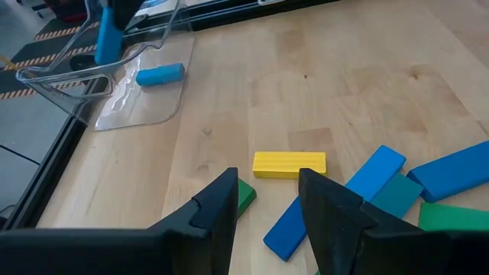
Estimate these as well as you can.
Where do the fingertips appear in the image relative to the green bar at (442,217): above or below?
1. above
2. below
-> 1. above
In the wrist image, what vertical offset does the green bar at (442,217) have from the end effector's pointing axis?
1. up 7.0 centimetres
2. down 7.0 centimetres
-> 2. down 7.0 centimetres
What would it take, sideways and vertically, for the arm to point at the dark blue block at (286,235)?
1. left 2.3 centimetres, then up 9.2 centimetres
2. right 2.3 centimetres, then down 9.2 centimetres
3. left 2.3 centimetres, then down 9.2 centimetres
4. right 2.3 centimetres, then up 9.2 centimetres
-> 2. right 2.3 centimetres, then down 9.2 centimetres
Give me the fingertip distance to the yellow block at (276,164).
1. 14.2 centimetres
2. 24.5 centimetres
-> 1. 14.2 centimetres
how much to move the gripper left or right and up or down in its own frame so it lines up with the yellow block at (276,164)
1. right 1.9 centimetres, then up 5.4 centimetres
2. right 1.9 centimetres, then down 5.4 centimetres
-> 2. right 1.9 centimetres, then down 5.4 centimetres
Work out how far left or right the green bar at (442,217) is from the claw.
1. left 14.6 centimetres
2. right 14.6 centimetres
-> 2. right 14.6 centimetres
